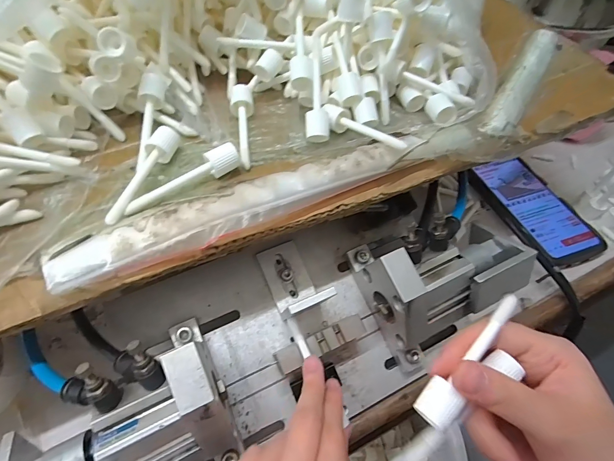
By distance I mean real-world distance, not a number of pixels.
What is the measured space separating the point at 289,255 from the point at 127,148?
15.4cm

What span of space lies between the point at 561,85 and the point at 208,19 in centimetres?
32.6

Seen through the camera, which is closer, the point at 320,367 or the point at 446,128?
the point at 320,367

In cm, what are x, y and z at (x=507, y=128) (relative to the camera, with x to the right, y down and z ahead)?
(15.7, -8.0, 26.7)

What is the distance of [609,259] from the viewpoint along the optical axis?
37.9 centimetres

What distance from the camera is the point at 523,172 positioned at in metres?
0.448

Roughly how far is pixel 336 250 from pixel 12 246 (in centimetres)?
23.4

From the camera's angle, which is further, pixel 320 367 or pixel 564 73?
pixel 564 73

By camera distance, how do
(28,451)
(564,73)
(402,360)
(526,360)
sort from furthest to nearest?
(564,73) > (402,360) > (28,451) > (526,360)

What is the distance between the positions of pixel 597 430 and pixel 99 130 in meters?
0.366

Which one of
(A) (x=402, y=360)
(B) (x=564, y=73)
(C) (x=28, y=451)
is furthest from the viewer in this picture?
(B) (x=564, y=73)

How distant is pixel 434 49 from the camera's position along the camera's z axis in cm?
27.9

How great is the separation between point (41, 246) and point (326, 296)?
0.597 feet

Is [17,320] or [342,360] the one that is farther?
[342,360]

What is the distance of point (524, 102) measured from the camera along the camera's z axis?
0.291 metres

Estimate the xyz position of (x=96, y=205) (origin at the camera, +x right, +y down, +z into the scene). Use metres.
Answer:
(-0.142, -0.017, 0.230)

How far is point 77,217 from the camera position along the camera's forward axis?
8.81 inches

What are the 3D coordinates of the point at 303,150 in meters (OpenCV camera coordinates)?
(-0.002, -0.062, 0.265)

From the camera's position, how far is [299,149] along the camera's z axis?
26.5 centimetres

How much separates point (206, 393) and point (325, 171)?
15.7 centimetres

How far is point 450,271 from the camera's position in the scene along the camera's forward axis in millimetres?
255

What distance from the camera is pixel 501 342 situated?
19.1 centimetres

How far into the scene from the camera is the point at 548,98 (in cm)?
30.2
